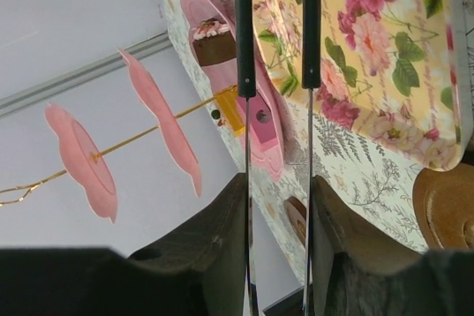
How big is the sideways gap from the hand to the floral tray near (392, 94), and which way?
6.3 cm to the right
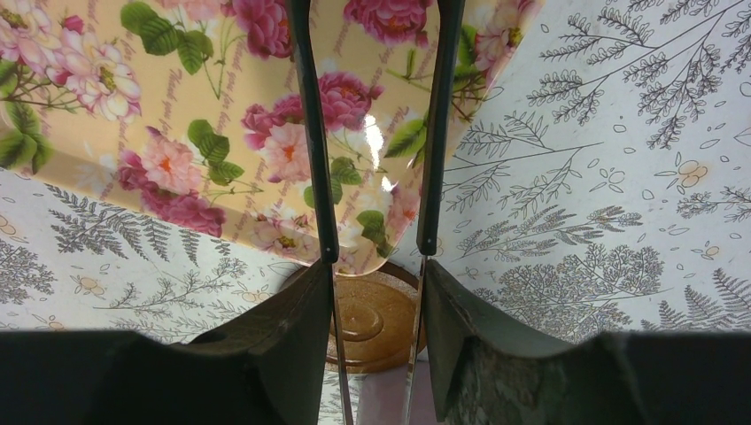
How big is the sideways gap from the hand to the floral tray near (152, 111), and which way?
10.6 cm to the left
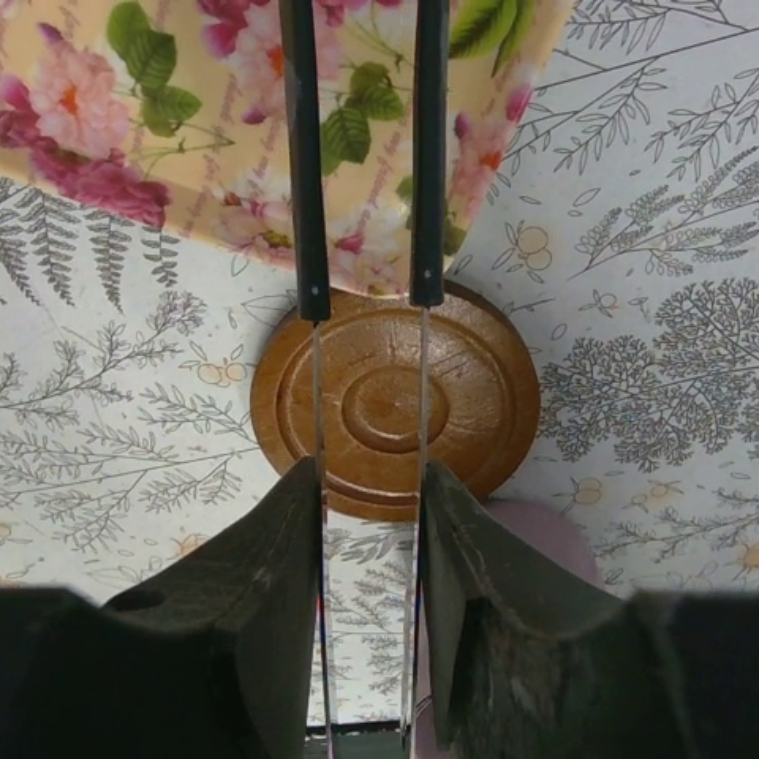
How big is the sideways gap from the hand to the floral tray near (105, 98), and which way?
8.1 cm to the left
